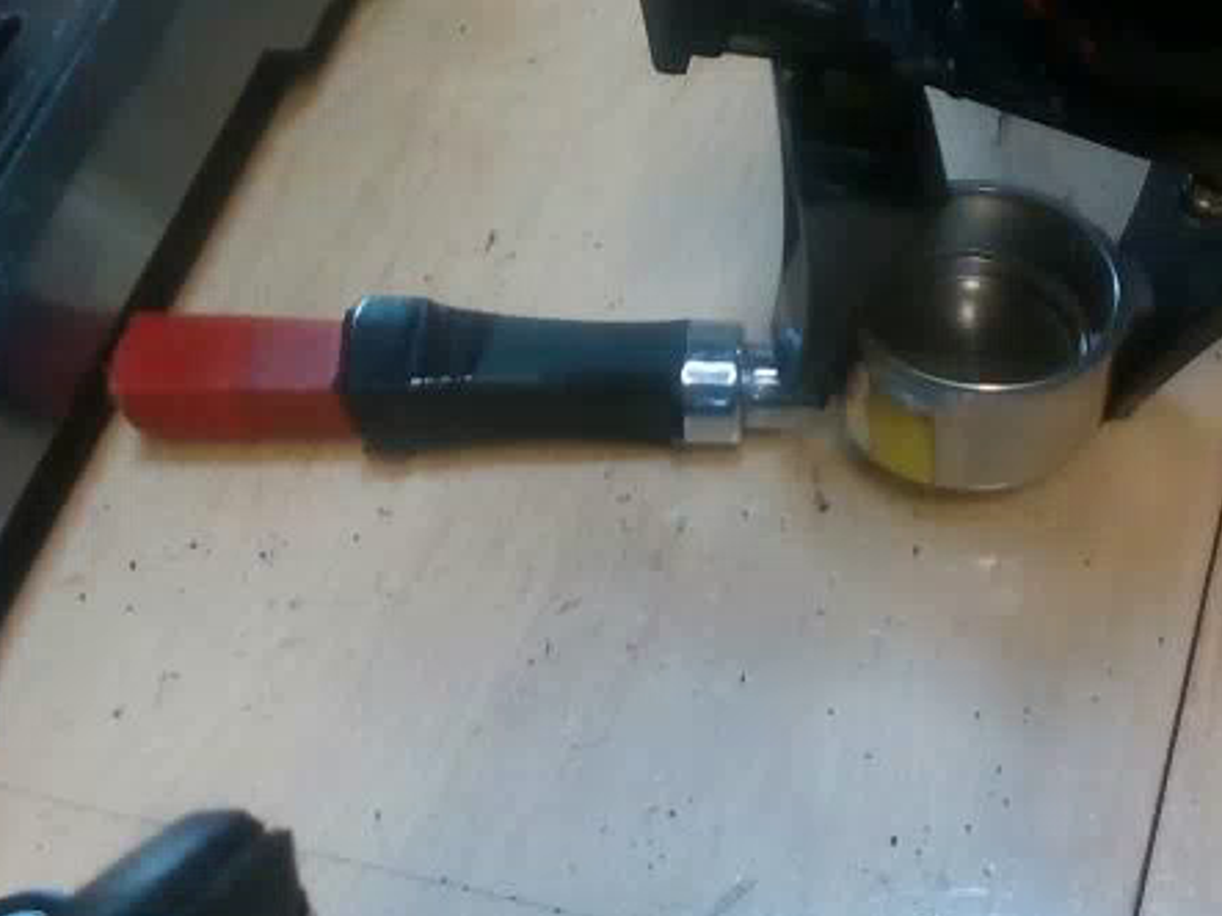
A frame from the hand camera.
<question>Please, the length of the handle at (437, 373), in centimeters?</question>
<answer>Probably 6.9 cm.</answer>
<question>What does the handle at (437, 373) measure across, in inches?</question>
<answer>It measures about 1.0 in.</answer>
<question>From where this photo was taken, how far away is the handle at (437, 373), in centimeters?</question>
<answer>Estimated at 33.8 cm.</answer>
